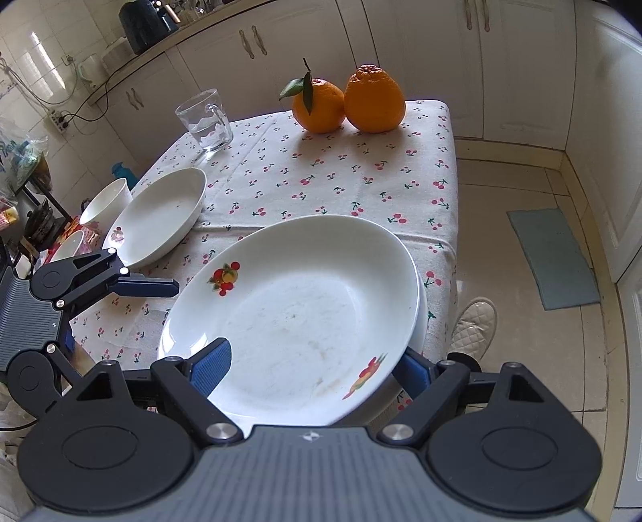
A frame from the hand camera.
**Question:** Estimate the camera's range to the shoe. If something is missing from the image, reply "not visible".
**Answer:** That's 56.3 centimeters.

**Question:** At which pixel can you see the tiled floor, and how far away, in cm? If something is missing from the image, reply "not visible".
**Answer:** (522, 281), 71.0 centimeters

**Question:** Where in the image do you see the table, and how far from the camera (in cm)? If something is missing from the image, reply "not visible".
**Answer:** (361, 177), 30.8 centimeters

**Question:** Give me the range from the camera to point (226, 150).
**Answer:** Somewhere near 45.5 centimeters.

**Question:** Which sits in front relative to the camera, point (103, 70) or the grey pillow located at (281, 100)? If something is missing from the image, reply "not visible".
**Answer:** not visible

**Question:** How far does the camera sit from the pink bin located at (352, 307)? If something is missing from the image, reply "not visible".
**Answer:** not visible

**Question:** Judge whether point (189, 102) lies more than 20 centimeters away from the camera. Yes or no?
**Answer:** Yes.

